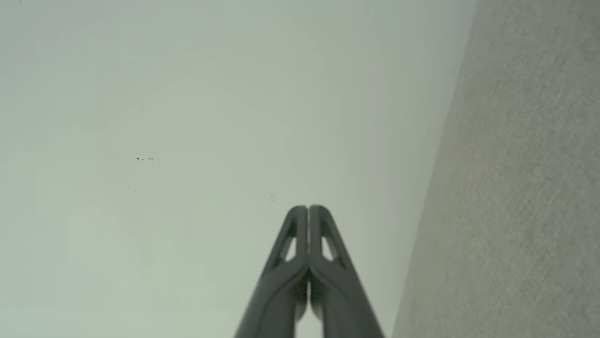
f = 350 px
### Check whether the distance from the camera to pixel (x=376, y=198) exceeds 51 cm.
yes

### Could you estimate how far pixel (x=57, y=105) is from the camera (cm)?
Looks like 59 cm.

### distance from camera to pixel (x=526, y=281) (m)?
I'd say 0.20 m.

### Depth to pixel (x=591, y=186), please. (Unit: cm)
The depth is 16 cm.

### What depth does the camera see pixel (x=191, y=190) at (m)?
Close to 0.64 m.

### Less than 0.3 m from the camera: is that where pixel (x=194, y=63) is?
no

